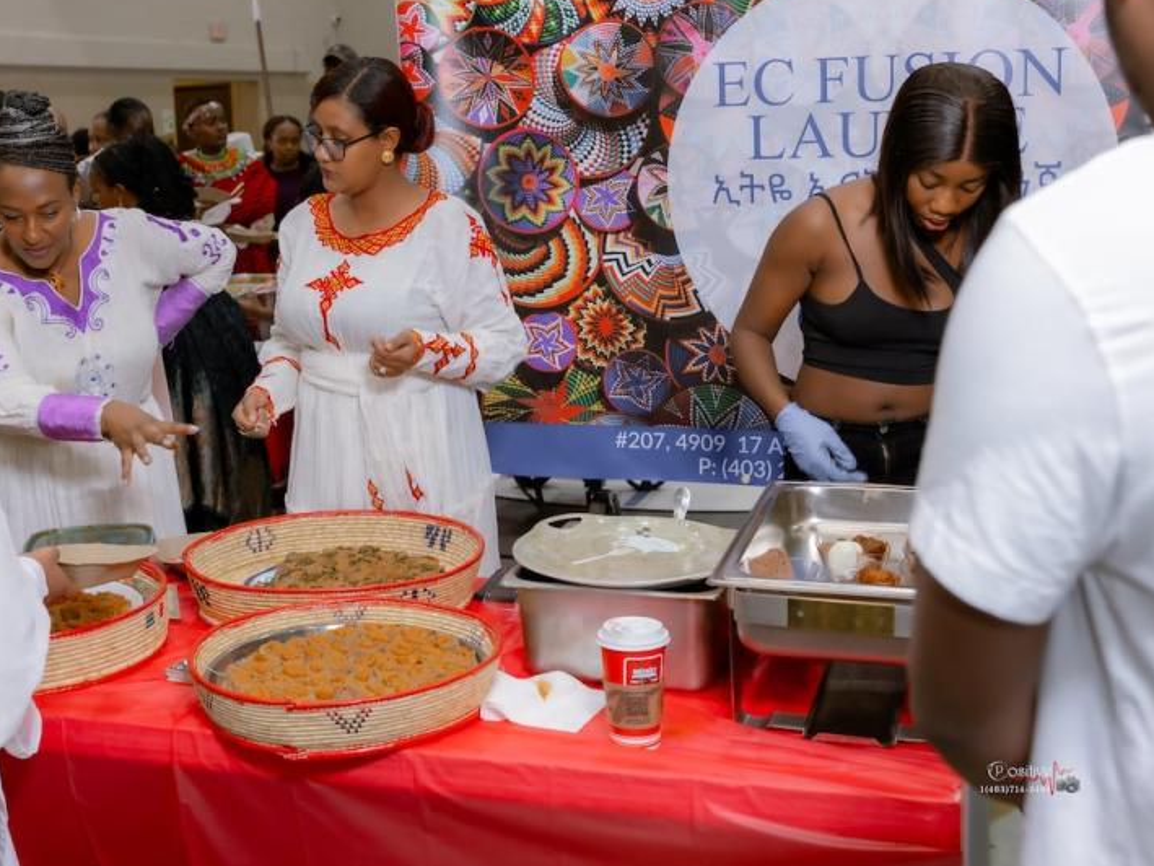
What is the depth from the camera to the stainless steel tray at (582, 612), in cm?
159.9
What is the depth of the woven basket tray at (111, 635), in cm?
170.0
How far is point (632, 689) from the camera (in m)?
1.458
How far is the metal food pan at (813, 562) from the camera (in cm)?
144.6
